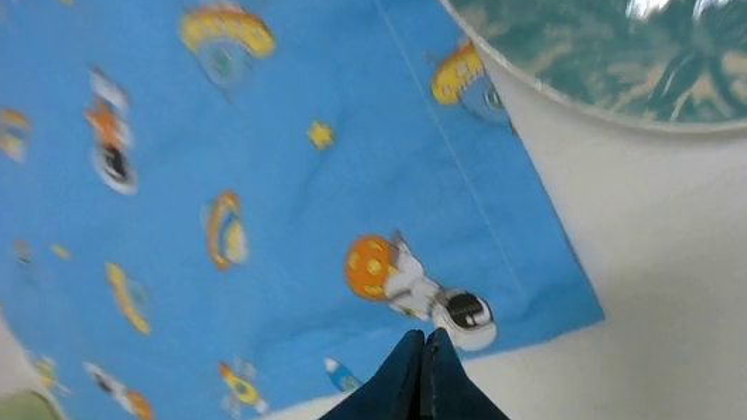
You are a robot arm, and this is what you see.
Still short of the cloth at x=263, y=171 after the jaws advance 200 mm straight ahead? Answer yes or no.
No.
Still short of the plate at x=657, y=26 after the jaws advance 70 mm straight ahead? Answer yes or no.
Yes.
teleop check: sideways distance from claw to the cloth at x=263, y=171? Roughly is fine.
It's 9 cm to the left.
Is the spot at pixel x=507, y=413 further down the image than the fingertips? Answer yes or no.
Yes.
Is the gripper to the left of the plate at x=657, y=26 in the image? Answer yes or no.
Yes.
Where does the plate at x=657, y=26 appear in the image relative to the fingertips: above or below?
The plate at x=657, y=26 appears above the fingertips in the image.
